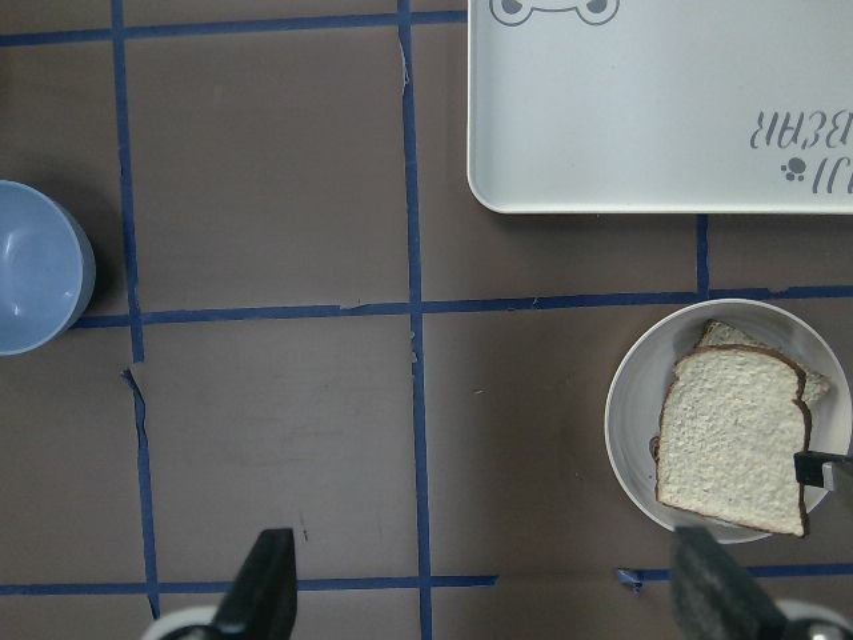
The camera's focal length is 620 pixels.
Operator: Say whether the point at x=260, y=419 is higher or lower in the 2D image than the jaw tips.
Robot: higher
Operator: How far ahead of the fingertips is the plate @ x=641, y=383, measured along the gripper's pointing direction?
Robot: ~355mm
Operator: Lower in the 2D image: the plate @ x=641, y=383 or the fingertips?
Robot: the fingertips
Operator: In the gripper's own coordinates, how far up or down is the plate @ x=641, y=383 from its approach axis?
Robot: 33mm down
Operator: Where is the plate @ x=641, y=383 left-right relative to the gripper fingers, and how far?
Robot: 161mm to the right
